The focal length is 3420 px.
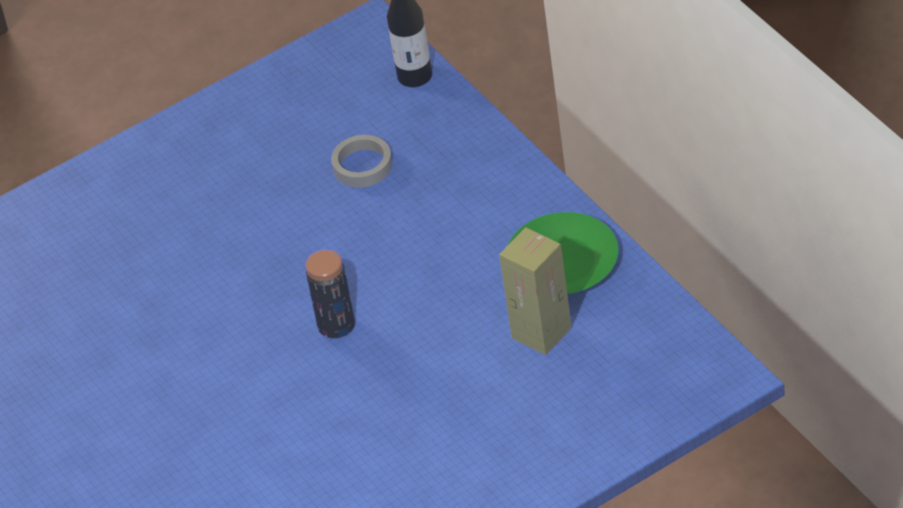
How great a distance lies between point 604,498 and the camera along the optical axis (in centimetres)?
509.4

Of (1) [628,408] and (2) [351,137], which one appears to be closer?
(1) [628,408]

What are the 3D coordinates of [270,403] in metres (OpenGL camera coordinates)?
(-0.279, -0.231, -5.276)

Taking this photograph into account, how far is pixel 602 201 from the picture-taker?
20.949 ft

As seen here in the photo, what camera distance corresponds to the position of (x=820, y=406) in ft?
19.576

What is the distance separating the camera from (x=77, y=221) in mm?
5598

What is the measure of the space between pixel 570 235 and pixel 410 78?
1.497 ft

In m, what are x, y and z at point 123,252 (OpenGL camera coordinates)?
(-0.530, 0.003, -5.538)

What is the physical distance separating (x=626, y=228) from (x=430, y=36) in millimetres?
791

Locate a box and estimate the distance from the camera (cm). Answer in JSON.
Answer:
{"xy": [535, 291], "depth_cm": 517.5}

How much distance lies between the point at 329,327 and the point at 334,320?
0.060 feet

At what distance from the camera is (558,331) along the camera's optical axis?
17.323ft

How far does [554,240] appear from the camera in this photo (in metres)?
5.441

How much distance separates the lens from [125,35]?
23.091ft

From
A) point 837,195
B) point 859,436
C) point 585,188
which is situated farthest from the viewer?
point 585,188

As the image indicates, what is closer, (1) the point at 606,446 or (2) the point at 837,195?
(1) the point at 606,446

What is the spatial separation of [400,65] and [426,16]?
1287mm

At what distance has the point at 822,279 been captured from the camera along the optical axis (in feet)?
18.704
